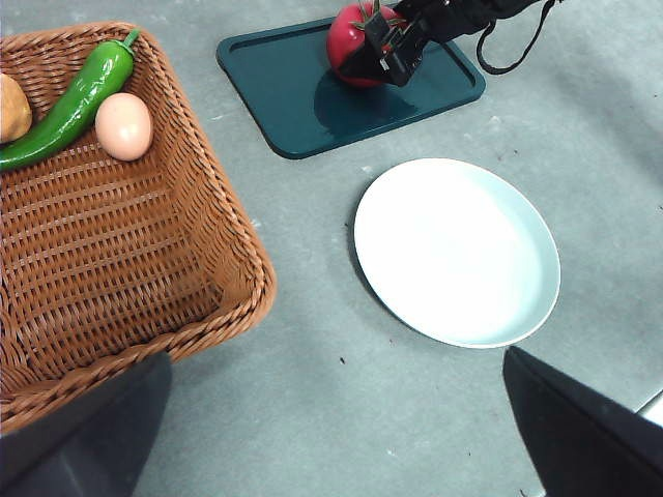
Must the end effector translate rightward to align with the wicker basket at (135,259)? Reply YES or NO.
NO
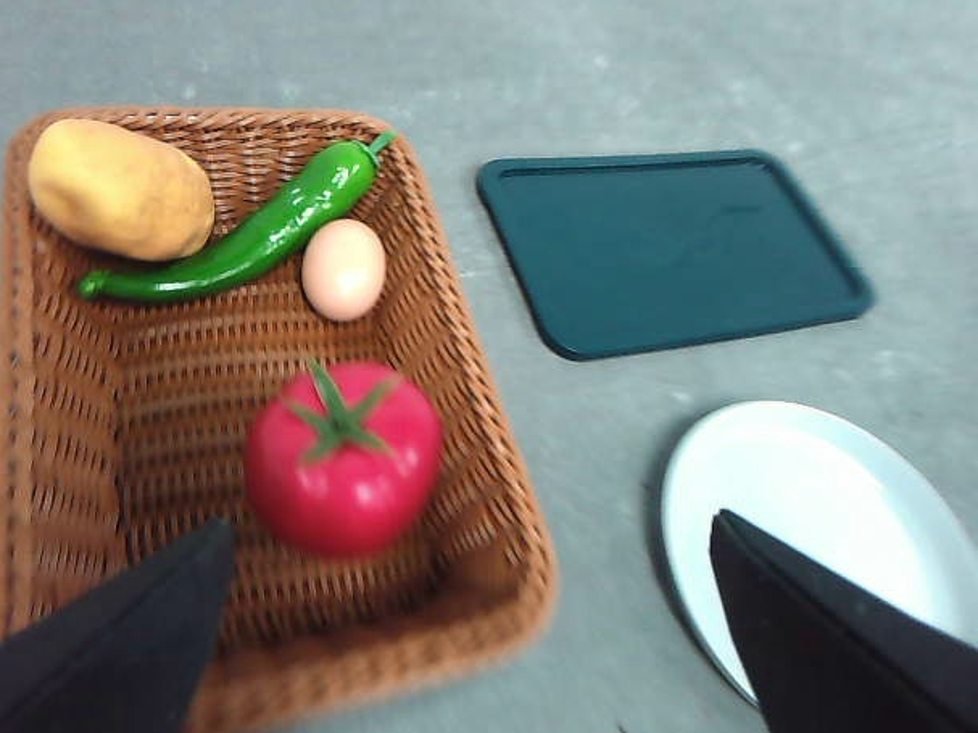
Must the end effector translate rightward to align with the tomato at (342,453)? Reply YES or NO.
NO
